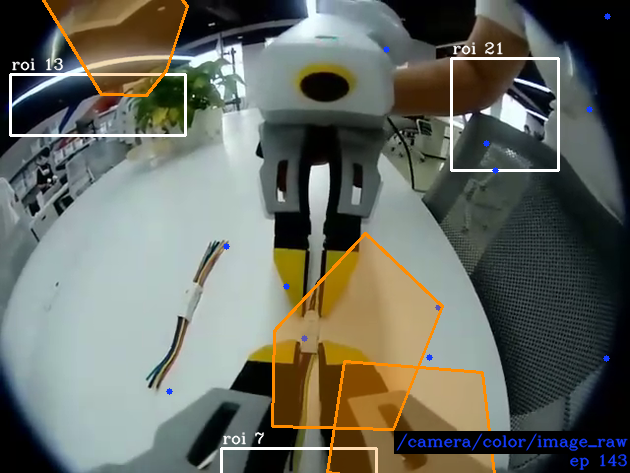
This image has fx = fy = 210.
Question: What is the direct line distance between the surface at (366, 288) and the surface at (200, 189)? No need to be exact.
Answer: roughly 30 cm

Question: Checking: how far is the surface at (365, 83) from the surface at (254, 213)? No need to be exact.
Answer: roughly 20 cm

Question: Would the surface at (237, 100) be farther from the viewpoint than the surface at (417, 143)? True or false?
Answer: false

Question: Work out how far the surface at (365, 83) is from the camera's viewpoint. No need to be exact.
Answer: roughly 7 cm

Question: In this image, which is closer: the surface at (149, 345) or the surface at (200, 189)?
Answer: the surface at (149, 345)

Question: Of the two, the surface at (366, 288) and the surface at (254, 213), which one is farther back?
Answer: the surface at (254, 213)

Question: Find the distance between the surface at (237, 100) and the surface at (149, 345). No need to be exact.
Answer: roughly 223 cm

